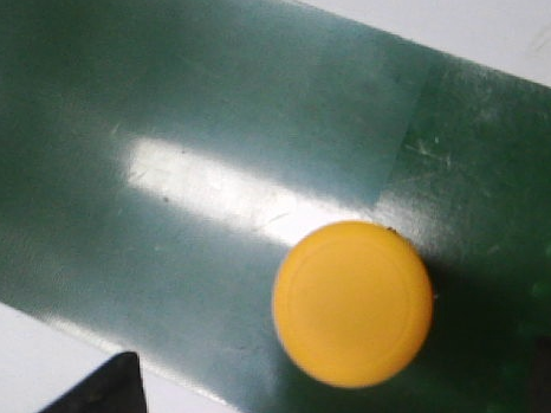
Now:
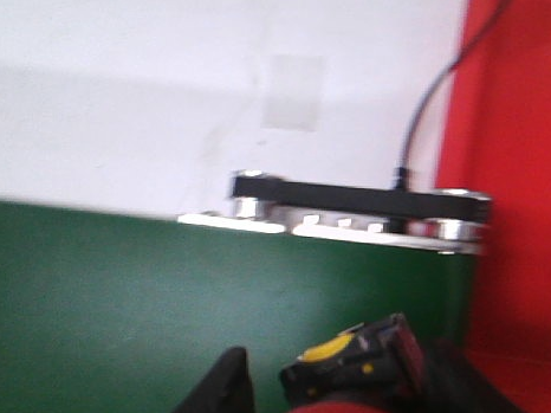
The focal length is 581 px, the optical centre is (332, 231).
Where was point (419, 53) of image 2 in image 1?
out of view
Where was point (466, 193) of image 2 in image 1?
out of view
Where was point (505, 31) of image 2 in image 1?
out of view
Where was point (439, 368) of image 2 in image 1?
on the gripper
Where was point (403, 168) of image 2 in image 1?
out of view
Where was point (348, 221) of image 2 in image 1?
out of view
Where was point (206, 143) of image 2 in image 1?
[536, 38]
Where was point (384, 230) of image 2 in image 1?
out of view
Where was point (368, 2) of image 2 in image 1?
out of view
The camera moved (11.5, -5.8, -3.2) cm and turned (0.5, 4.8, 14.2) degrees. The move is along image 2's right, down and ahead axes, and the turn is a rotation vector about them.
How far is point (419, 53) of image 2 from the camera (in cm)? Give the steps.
In image 1: out of view, so can't triangulate
Depth by eye ≈ 31.0 cm
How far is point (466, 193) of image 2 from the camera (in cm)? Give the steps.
In image 1: out of view, so can't triangulate
Depth by eye ≈ 23.6 cm
